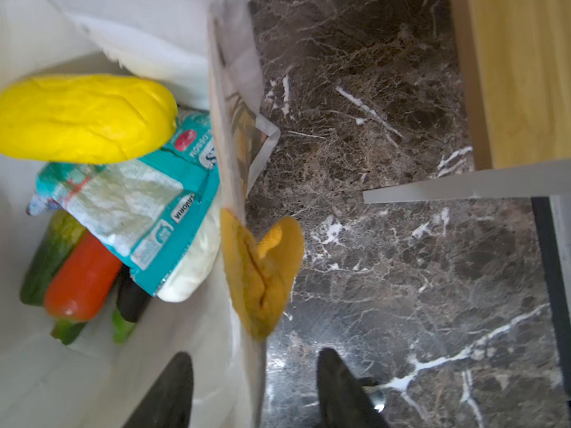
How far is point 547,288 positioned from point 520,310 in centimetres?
3.6

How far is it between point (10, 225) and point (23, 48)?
13.4 centimetres

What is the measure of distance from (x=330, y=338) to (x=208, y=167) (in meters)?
0.212

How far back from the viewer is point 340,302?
0.971 ft

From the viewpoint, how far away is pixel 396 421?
0.301 m

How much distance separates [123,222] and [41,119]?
0.072 m

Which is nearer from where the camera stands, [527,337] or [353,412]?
[353,412]

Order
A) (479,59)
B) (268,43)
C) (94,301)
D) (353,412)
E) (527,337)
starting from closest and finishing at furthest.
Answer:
(353,412)
(479,59)
(94,301)
(268,43)
(527,337)

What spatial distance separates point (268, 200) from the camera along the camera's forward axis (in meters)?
0.290

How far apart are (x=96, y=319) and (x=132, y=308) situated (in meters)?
0.045

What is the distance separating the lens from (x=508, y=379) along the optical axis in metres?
0.312

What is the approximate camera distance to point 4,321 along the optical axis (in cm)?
19.7

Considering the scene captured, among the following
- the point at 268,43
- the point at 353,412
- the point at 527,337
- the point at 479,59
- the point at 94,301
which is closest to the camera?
the point at 353,412

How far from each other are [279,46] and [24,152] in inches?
9.67

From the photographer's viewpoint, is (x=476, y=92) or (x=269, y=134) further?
(x=269, y=134)

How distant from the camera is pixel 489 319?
0.310m

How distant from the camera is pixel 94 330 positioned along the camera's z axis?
252 mm

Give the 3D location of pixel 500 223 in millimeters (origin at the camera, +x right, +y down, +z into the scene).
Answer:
(220, 9, 311)

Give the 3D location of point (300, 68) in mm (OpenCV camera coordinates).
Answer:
(15, -145, 293)

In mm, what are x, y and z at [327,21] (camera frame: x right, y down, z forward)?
(43, -192, 295)

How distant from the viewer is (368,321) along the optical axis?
299 mm

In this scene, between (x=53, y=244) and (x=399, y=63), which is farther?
(x=399, y=63)

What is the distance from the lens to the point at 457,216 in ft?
1.006
